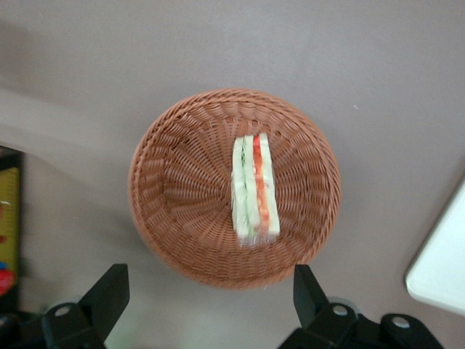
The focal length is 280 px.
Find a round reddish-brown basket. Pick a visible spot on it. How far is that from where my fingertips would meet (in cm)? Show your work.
Where the fingertips would meet: pixel (213, 268), depth ≈ 16.3 cm
Round reddish-brown basket: pixel (182, 167), depth ≈ 42.8 cm
Forward = object depth - fingertip depth = 42.8 - 16.3 = 26.5 cm
Right of the fingertips ≈ -6.7 cm
Down from the fingertips ≈ -6.9 cm
Distance = √(forward² + right² + down²) = √(26.5² + (-6.7)² + (-6.9)²) = 28.2 cm
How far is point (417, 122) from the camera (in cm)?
39.3
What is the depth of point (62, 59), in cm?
40.4
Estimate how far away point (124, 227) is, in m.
0.478
